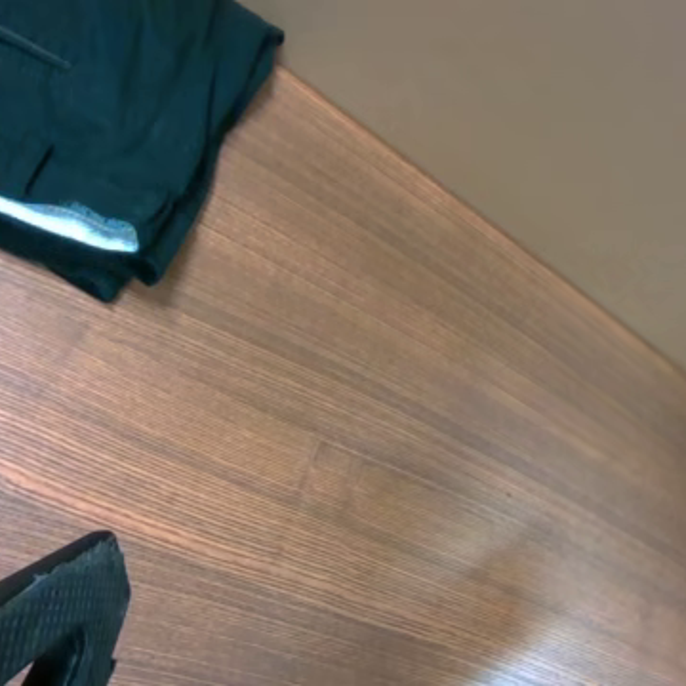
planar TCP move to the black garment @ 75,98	Left 21.1 centimetres, up 4.3 centimetres
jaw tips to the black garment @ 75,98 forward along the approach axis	32.1 centimetres
